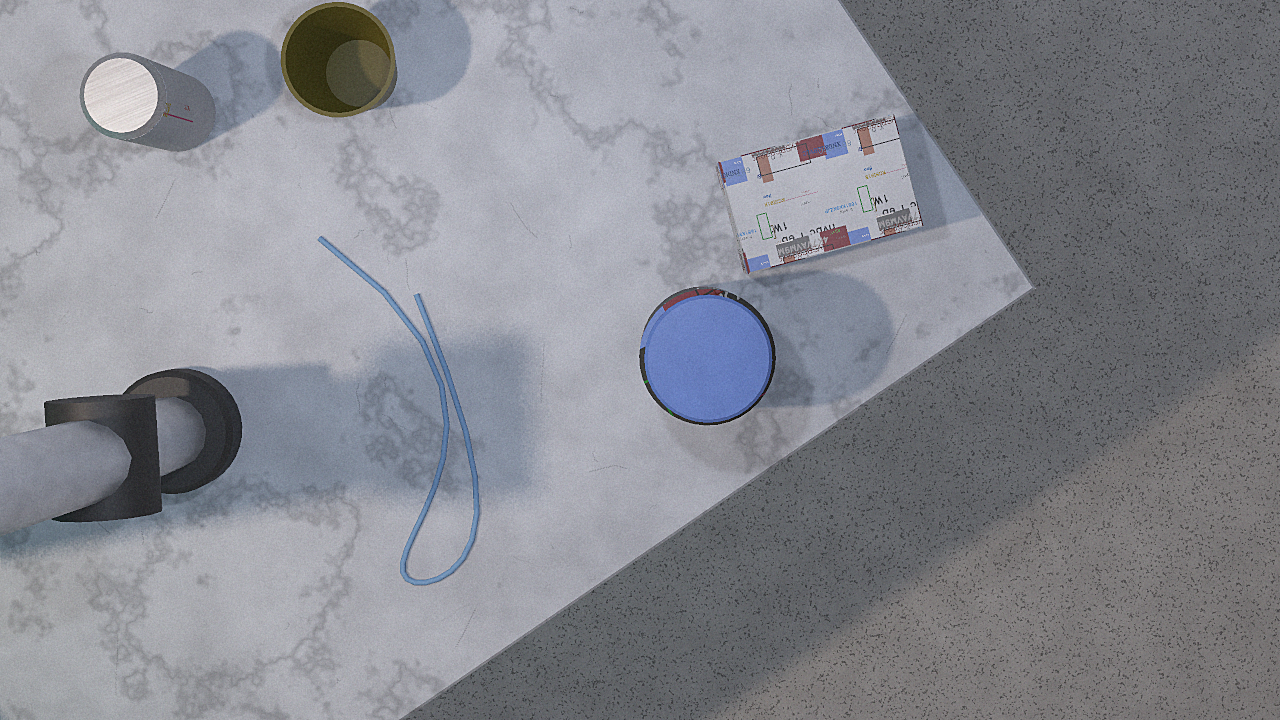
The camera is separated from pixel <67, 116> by 1.24 m.
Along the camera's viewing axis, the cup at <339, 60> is 1.24 m out.
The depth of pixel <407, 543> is 1.25 m.
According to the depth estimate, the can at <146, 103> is 1.11 m from the camera.
